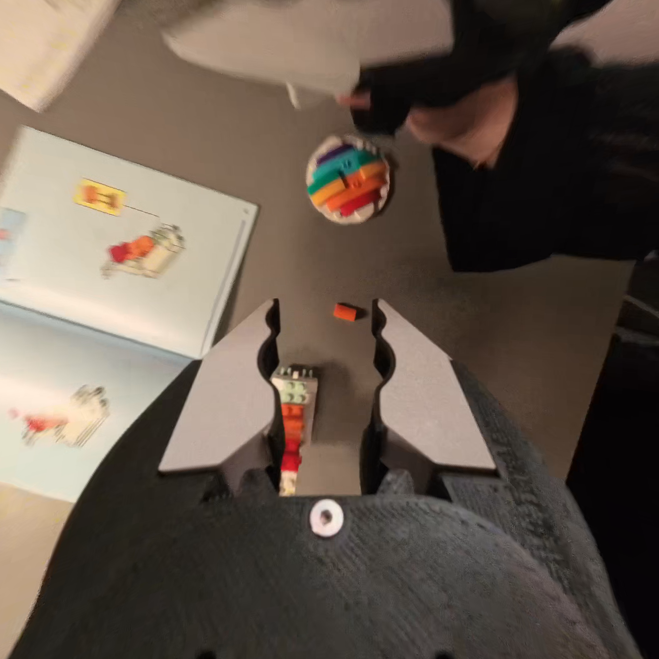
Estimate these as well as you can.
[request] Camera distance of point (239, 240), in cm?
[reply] 20.9 centimetres.
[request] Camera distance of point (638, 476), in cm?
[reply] 21.8 centimetres.
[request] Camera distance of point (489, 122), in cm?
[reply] 16.9 centimetres.
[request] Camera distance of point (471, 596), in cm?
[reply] 4.1 centimetres.
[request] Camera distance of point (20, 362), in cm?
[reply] 17.7 centimetres.
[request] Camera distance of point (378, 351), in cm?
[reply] 10.9 centimetres.
